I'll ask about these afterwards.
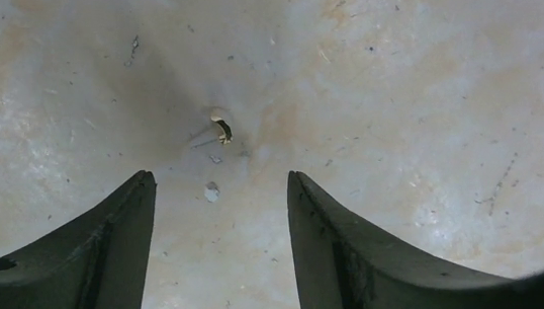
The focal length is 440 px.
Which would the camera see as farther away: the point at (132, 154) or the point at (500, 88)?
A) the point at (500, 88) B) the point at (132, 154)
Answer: A
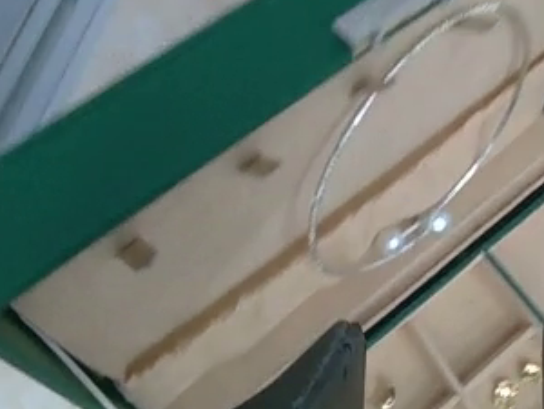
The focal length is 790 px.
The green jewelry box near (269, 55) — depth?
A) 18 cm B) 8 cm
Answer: A
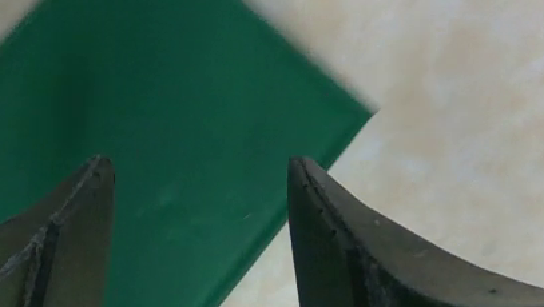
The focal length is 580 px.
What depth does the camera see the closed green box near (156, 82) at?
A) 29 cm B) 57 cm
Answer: A
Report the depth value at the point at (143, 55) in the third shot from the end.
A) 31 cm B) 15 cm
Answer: B
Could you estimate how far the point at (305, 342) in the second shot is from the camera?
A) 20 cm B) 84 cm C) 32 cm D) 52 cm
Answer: C
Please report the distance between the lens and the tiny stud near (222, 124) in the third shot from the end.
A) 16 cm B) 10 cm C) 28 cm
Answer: A
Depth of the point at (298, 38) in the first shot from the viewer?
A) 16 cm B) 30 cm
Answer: A
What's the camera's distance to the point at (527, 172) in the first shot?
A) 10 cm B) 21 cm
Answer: B
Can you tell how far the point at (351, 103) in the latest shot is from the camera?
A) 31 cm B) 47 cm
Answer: A
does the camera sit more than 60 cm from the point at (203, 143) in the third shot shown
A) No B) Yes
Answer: A
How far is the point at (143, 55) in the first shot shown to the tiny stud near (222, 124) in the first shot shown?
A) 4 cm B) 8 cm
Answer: A
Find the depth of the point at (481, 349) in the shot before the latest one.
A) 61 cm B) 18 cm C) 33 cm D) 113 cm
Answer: C
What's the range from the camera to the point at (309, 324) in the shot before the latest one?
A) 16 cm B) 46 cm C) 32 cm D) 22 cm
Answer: C
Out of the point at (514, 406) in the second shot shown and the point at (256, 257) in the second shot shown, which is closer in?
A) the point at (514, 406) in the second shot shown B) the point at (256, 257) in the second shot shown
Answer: B
